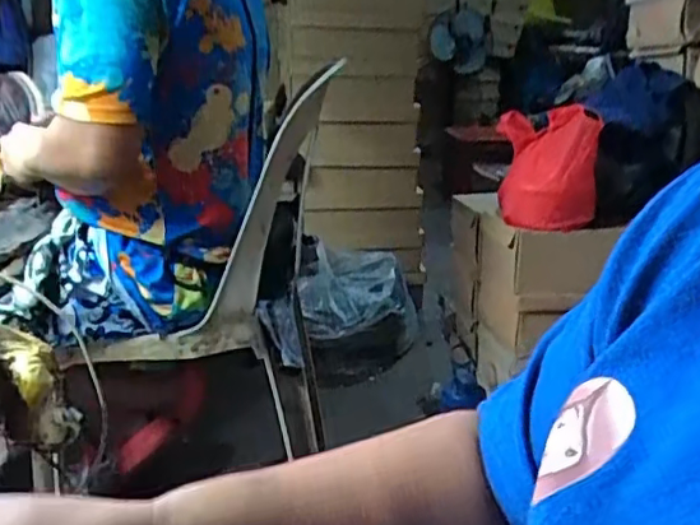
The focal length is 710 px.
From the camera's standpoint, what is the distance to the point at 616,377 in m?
0.222

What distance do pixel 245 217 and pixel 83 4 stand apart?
31.8 centimetres

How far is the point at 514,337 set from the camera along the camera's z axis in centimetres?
115.0

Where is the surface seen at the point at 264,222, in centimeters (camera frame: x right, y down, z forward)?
(-12.4, -5.8, 103.1)

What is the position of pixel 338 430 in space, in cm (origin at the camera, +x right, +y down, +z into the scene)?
(-2.5, 36.8, 156.4)

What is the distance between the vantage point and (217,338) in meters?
1.027

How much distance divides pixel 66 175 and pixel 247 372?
24.21 inches

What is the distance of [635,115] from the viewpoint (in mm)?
1129

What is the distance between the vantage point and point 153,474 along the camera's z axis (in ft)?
4.434

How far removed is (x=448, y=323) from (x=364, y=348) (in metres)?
0.286

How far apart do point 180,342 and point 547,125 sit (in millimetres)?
642

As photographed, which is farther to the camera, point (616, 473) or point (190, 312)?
point (190, 312)

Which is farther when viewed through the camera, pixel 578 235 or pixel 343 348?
pixel 343 348

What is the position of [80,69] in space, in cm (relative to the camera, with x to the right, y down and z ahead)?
(-31.9, -22.9, 84.4)

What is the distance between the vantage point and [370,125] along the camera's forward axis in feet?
6.260

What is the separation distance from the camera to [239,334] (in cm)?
103.7

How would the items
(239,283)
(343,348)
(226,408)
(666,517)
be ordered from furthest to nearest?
(343,348) → (226,408) → (239,283) → (666,517)

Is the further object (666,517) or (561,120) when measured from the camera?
(561,120)

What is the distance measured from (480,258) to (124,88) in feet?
2.199

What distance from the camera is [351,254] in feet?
6.325

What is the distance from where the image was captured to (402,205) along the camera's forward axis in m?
2.017

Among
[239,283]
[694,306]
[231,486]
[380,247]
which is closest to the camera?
[694,306]

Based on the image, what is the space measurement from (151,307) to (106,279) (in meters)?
0.069
